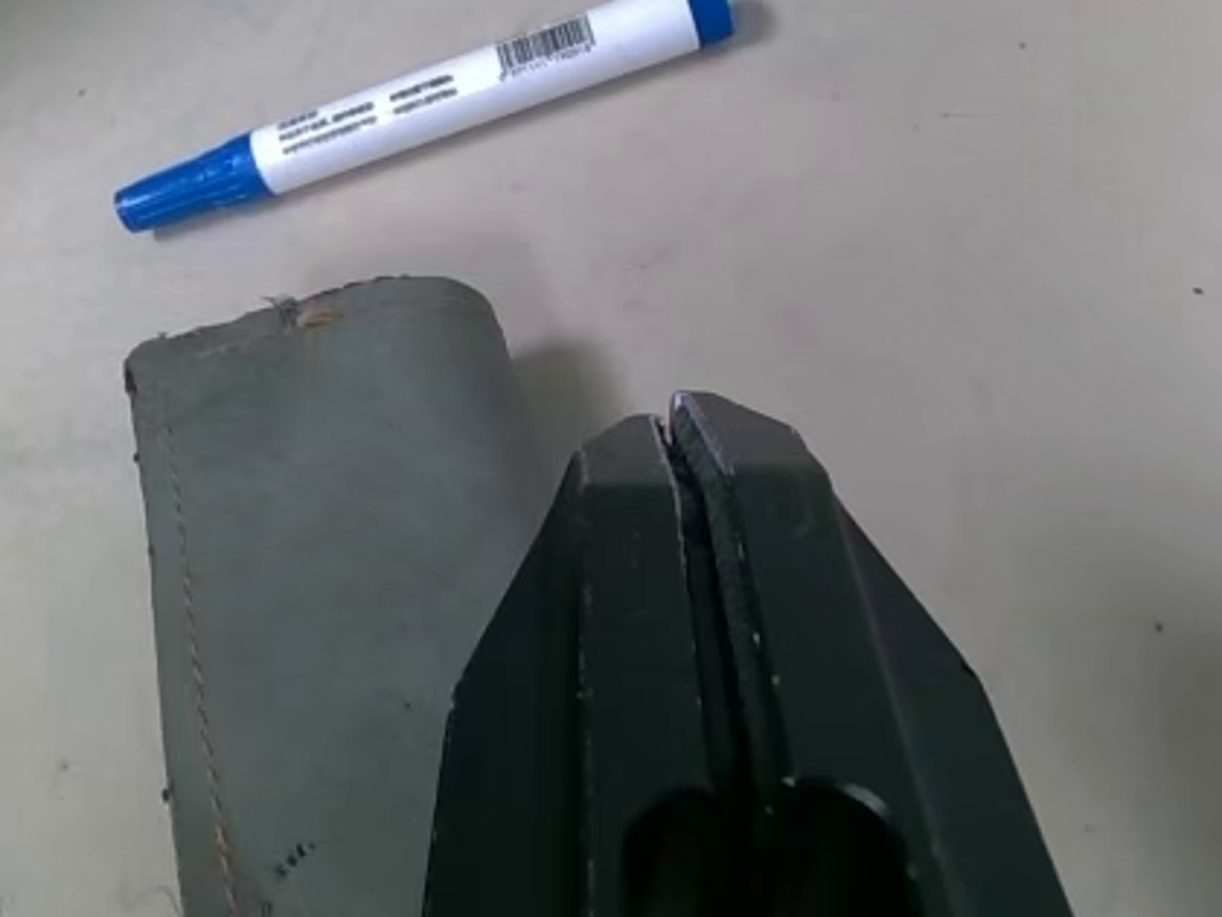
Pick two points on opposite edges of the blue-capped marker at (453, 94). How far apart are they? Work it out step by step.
Physical span: about 12.2 cm
Opposite edges: (117, 211), (725, 0)
Apparent span = sqrt((725 - 117)^2 + (211 - 0)^2) = 644 px
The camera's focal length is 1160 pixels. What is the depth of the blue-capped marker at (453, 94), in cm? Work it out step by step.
Depth = focal length * physical span / apparent span = 1160 * 12.2 / 644 = 22.0 cm
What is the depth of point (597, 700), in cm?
6.3
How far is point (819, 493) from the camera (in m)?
0.077
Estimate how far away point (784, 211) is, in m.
0.196
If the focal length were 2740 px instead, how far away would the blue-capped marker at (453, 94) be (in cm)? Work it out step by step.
Depth = focal length * physical span / apparent span = 2740 * 12.2 / 644 = 51.9 cm
